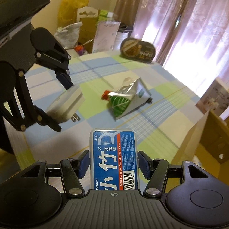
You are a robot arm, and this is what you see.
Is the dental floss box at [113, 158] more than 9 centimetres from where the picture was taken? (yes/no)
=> yes
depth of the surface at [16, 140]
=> roughly 25.1 centimetres
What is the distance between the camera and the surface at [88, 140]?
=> roughly 31.3 centimetres
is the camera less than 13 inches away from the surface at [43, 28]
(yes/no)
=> yes
